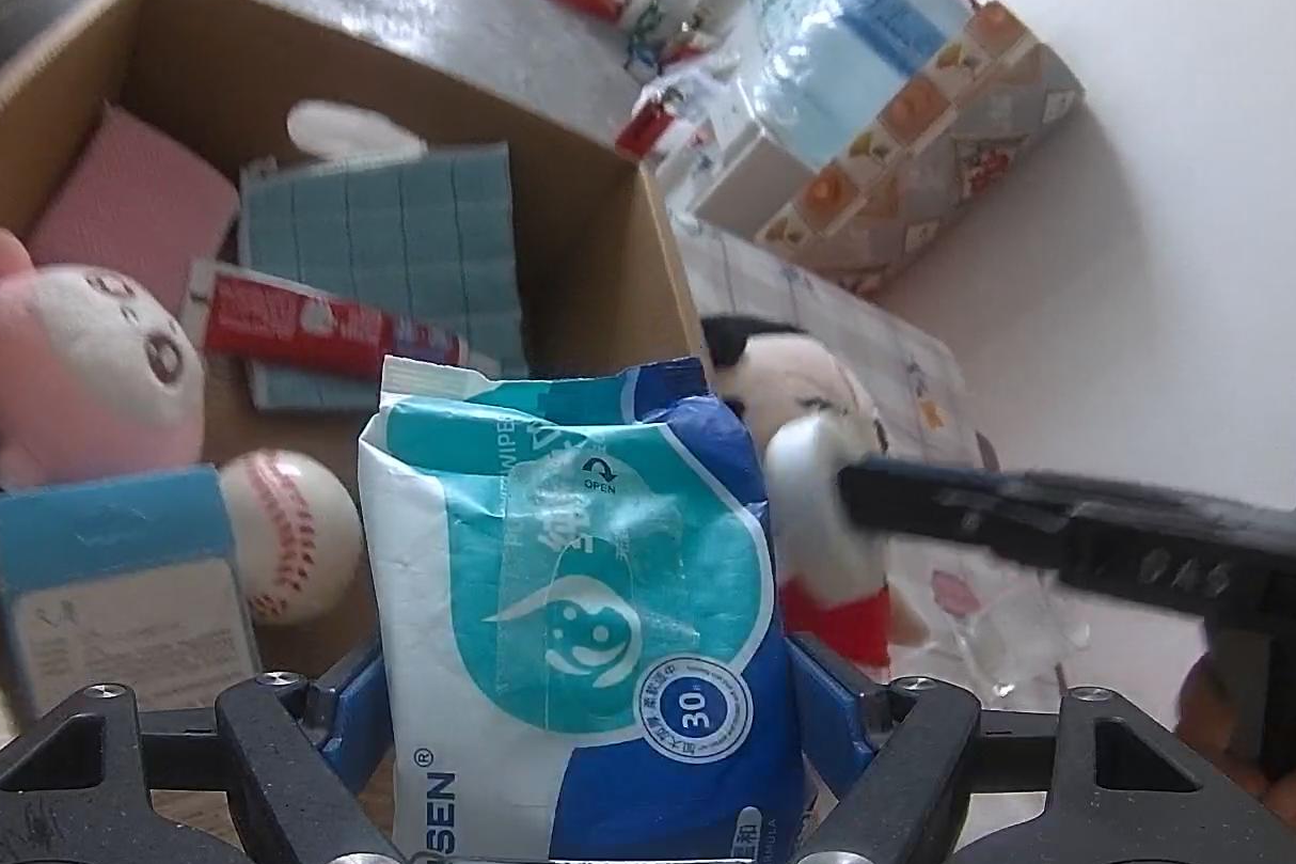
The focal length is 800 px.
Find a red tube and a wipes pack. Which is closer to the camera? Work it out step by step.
Red tube: at (238, 311), depth ≈ 29.7 cm
Wipes pack: at (571, 552), depth ≈ 12.0 cm
Comparison: 12.0 < 29.7
Answer: wipes pack
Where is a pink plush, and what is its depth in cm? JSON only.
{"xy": [78, 374], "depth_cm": 19.1}
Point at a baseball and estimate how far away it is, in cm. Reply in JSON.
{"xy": [291, 514], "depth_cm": 22.6}
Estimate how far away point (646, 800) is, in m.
0.106
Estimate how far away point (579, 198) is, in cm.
39.4
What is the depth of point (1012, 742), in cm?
8.2
